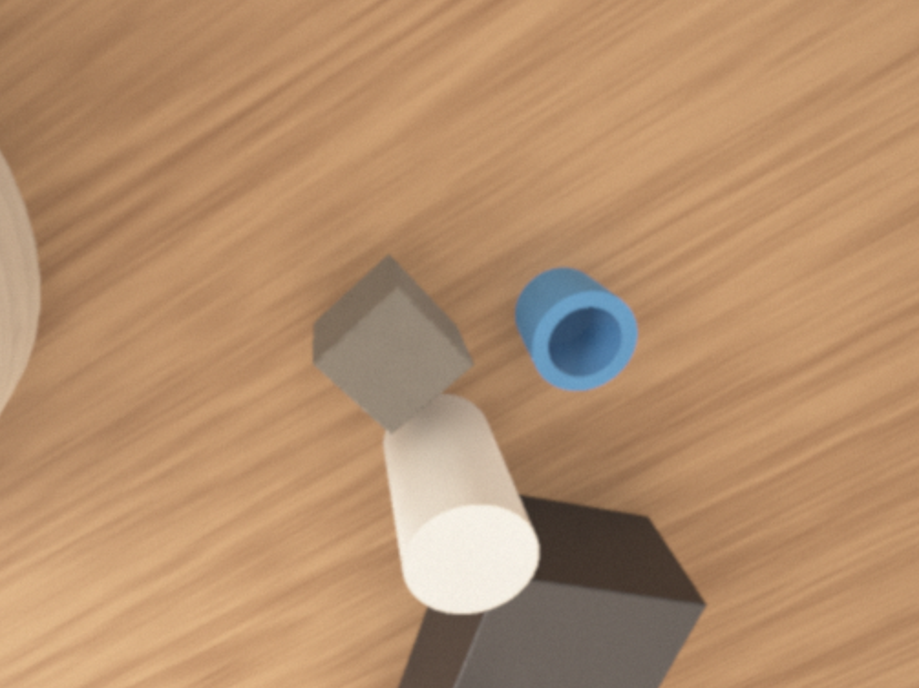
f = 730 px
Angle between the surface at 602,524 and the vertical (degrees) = 0
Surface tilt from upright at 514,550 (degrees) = 90
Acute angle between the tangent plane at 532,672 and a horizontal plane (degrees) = 0
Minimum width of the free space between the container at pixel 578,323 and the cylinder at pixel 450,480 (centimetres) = 2.6
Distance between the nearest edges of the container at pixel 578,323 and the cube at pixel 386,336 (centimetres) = 1.8
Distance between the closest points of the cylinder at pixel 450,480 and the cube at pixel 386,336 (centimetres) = 1.0
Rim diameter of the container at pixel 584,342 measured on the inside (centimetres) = 2.2
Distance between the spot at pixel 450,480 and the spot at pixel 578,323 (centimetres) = 7.2
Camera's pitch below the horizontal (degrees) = 65
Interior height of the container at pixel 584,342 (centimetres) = 2.3
